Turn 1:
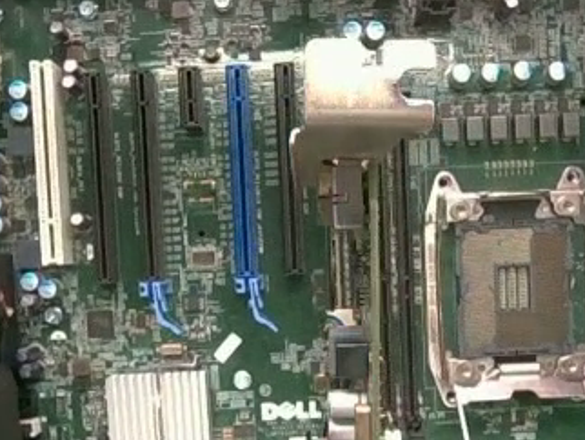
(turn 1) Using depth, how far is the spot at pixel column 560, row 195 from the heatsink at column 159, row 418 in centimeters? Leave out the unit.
20.1
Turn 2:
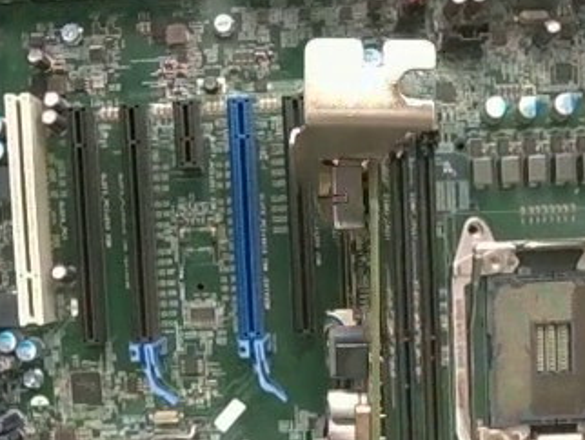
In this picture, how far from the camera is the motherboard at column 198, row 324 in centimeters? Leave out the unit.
27.8
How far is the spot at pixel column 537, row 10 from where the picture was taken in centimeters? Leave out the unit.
28.2
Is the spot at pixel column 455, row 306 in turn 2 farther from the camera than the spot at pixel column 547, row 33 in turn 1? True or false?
False.
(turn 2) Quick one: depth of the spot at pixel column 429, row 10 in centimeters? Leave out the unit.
28.1
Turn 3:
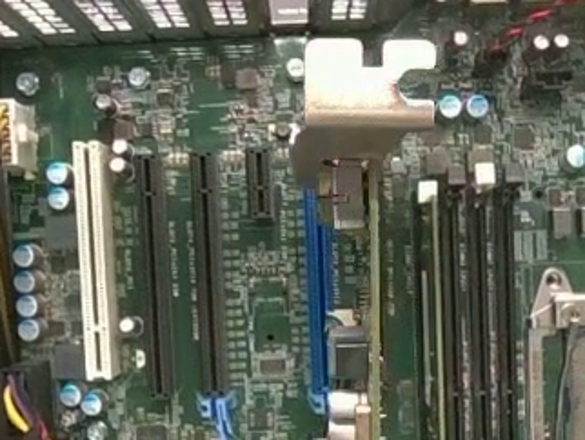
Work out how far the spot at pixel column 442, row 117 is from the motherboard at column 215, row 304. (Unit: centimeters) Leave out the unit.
11.0
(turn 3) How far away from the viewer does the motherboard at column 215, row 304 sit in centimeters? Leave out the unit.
26.2
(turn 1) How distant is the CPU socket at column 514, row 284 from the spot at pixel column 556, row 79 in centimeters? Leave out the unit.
9.0
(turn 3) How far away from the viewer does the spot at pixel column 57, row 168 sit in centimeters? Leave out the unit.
26.6
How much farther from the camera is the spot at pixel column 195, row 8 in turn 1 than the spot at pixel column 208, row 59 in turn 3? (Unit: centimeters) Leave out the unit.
4.8
